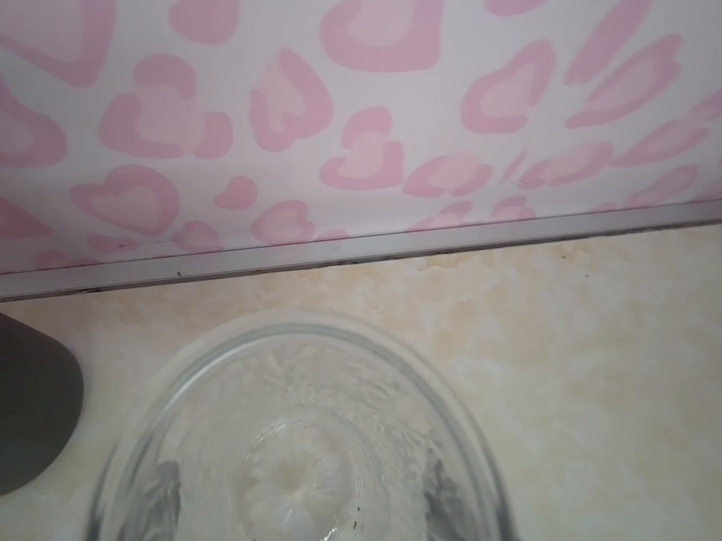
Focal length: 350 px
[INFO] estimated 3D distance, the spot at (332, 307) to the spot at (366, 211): 0.09 metres
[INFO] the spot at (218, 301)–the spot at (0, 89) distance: 0.18 metres
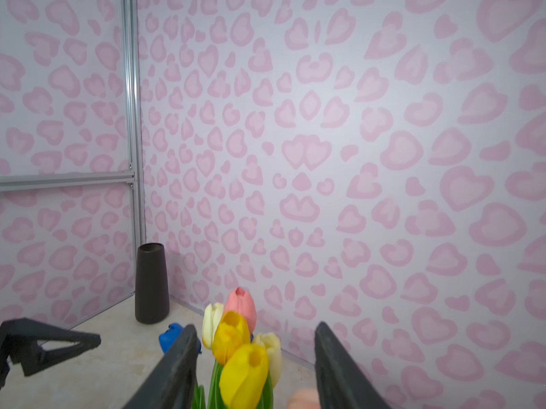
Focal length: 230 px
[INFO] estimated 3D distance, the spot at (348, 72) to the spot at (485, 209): 0.35 metres
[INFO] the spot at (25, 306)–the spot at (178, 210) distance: 0.46 metres
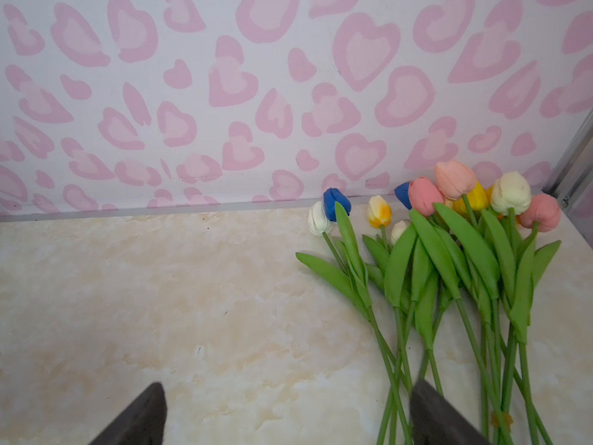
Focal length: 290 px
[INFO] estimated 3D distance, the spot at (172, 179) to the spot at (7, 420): 0.34 metres
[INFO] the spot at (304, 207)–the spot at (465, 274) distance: 0.24 metres
